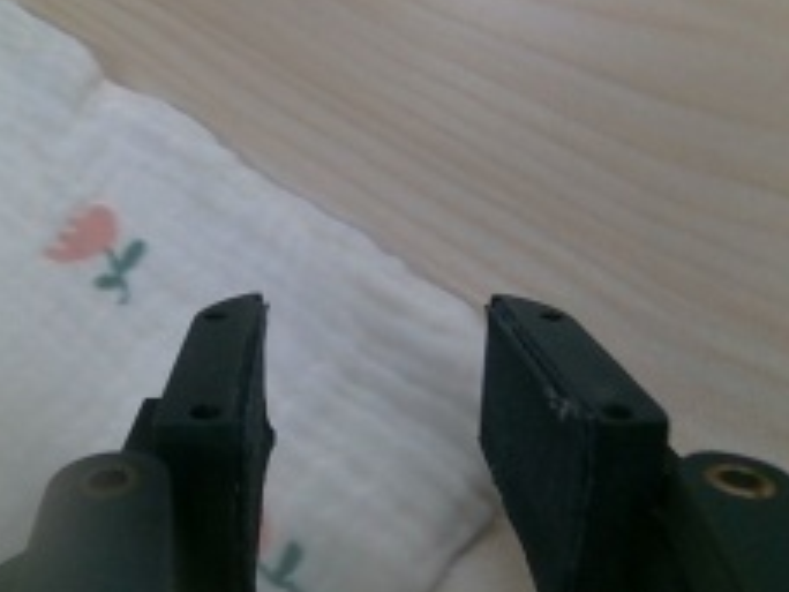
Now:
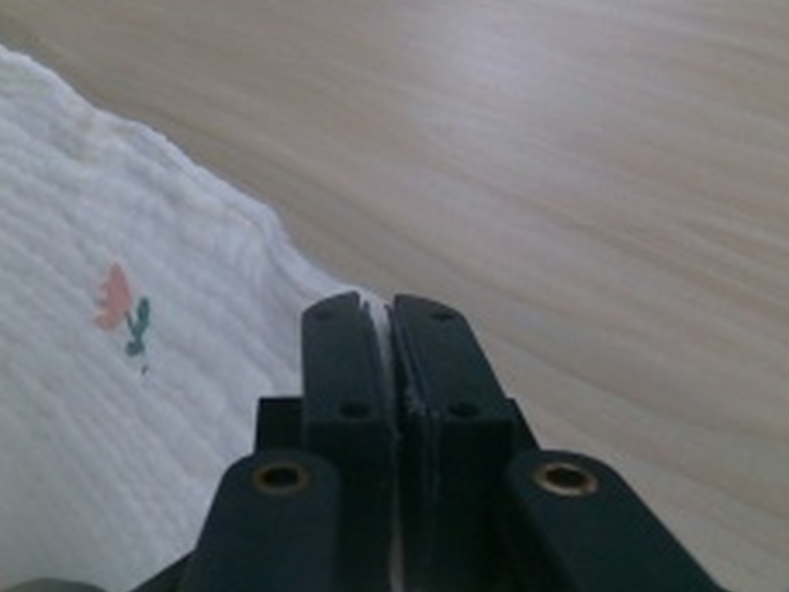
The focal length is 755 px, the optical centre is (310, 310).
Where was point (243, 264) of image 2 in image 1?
moved
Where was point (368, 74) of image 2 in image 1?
out of view
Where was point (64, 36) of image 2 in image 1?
out of view
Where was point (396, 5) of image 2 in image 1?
out of view
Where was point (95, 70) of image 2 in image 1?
out of view
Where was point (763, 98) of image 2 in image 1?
out of view
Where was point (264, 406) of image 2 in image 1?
on the gripper
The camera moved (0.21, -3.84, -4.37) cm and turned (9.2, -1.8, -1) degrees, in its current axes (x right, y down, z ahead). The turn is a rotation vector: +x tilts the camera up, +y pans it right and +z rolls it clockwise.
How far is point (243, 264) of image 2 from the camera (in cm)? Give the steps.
Match in image 1: it moved, so can't triangulate
Depth by eye ≈ 15.5 cm
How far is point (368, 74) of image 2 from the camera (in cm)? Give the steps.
Match in image 1: out of view, so can't triangulate
Depth by eye ≈ 33.1 cm
